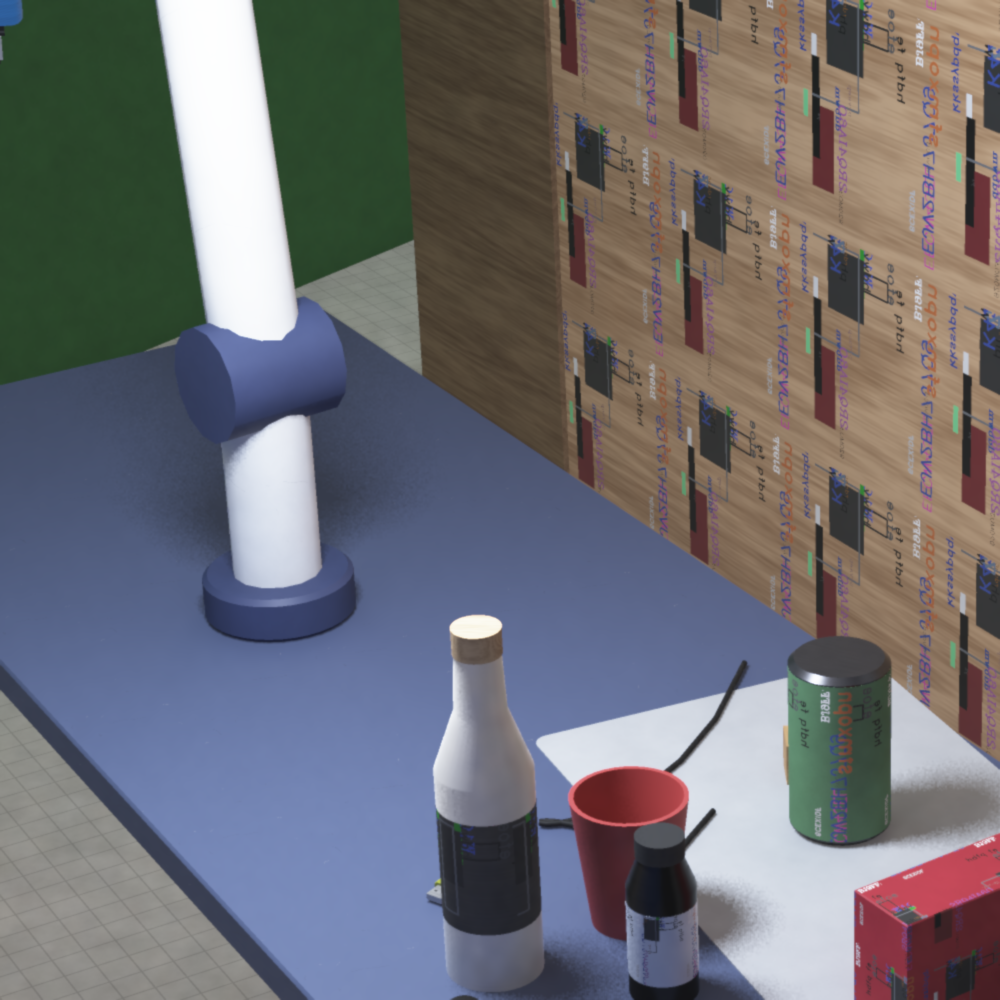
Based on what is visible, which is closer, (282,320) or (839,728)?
(839,728)

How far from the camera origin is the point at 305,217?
5469mm

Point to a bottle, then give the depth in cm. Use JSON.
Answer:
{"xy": [662, 917], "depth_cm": 184.3}

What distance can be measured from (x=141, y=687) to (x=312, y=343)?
278 millimetres

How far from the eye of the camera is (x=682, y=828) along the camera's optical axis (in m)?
1.919

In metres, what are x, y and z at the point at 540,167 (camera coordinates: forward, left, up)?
(4.523, -0.058, 0.478)

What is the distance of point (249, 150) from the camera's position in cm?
222.6

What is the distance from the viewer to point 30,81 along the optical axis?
492.8 centimetres

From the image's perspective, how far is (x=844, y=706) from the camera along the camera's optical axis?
77.99 inches

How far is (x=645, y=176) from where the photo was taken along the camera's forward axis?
2902 millimetres

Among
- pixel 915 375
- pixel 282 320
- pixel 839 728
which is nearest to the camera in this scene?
pixel 839 728

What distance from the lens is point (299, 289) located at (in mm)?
5490

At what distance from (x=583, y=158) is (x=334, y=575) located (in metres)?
0.778

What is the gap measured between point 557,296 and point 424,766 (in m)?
2.475

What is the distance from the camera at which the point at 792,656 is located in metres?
2.009

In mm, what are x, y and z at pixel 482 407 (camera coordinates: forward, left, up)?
(4889, 27, 144)

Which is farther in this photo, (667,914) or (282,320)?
(282,320)

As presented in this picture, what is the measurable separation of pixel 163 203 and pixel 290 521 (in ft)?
9.696
